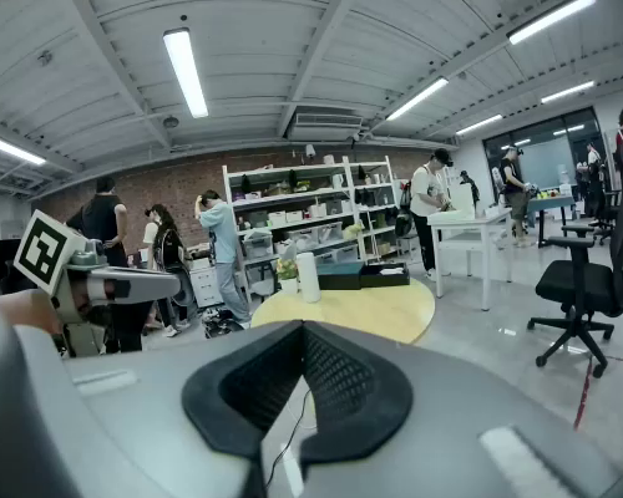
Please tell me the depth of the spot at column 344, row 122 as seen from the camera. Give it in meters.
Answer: It's roughly 2.868 m from the lens.
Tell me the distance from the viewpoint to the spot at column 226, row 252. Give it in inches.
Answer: The spot at column 226, row 252 sits about 78.6 in away.
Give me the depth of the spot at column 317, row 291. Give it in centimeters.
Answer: About 67.3 cm.
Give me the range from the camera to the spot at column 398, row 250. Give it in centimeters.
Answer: About 353.1 cm from the camera.
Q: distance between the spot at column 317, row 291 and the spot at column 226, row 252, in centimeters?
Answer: About 164.8 cm, straight-line.
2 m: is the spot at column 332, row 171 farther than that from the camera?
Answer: yes
